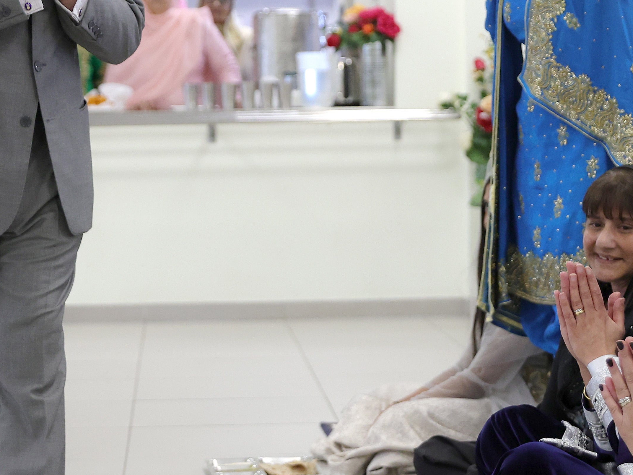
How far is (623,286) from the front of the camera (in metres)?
2.36

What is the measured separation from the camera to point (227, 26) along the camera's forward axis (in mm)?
6373

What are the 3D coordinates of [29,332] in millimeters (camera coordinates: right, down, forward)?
(-497, 164, 2296)

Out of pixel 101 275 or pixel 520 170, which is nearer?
pixel 520 170

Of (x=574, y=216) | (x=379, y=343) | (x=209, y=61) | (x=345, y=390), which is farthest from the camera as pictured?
(x=209, y=61)

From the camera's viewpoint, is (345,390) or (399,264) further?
(399,264)

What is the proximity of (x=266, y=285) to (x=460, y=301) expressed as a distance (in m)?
0.86

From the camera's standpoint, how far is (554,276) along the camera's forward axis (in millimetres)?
2984

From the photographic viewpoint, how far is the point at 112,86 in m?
6.00

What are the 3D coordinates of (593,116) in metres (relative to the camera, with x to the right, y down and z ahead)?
(0.60, -0.26, 2.95)

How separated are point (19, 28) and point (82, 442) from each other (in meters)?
1.63

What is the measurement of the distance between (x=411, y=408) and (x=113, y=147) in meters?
2.88

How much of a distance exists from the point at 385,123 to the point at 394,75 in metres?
0.21

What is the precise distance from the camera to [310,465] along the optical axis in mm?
3250

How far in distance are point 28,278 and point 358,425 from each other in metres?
1.27

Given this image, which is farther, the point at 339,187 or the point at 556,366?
the point at 339,187

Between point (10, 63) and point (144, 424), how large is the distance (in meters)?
1.77

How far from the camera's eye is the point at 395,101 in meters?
5.86

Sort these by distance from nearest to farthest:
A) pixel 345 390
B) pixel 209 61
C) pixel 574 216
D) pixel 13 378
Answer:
pixel 13 378, pixel 574 216, pixel 345 390, pixel 209 61

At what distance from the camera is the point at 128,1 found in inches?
95.3

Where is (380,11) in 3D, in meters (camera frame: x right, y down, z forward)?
(0.27, -0.97, 5.74)

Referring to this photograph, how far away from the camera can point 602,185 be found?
2393 millimetres

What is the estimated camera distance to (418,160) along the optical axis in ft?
19.3
